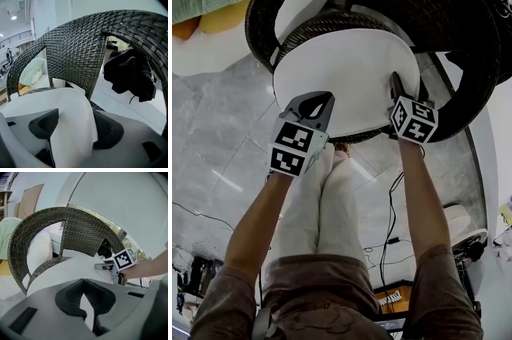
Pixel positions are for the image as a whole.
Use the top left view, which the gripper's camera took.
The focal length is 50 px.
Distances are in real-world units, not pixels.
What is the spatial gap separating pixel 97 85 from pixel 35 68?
0.782 m

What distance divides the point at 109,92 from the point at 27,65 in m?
0.997

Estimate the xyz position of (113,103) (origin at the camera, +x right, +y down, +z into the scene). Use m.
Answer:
(0.231, 0.148, 0.375)

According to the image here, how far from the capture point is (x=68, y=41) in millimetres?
161

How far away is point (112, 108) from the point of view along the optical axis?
39.1 cm

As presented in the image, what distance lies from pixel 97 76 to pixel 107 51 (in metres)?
0.240

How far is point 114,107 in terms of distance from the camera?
1.227 feet

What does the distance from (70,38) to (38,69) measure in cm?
68.3

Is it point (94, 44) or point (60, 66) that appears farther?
point (60, 66)

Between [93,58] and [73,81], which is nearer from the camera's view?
[93,58]

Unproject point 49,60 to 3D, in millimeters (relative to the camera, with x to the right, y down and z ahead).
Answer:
(-169, -123, 214)

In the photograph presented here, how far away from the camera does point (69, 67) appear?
0.636ft

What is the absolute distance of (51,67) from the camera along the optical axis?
0.227m

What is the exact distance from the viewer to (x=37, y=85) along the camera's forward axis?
45.3 cm

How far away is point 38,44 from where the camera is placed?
0.570 ft

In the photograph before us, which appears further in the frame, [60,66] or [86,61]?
[60,66]

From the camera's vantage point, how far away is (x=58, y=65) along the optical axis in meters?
0.213
